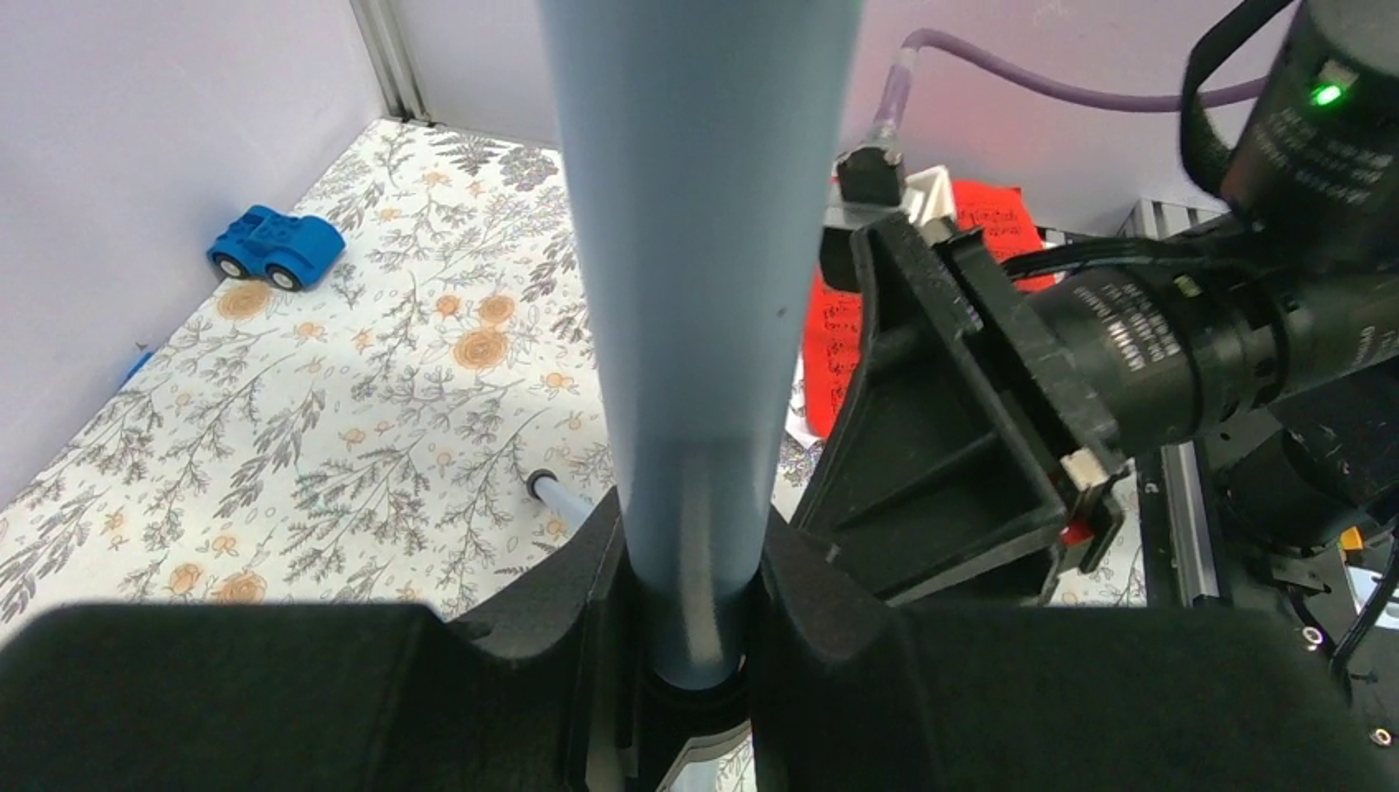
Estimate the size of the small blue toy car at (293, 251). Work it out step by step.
Actual span: about 9.3 cm
Edges: (222, 235), (334, 261)
Span in the image = sqrt((334 - 222)^2 + (261 - 235)^2) = 115 px
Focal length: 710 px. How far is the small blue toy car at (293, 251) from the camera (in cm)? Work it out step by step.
Distance = focal length * actual span / span in the image = 710 * 9.3 / 115 = 57.4 cm
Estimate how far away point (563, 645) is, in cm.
6.6
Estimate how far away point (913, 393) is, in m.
0.19
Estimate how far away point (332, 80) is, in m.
0.65
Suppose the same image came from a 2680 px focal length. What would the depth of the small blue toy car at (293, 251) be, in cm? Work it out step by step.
Distance = focal length * actual span / span in the image = 2680 * 9.3 / 115 = 216.7 cm
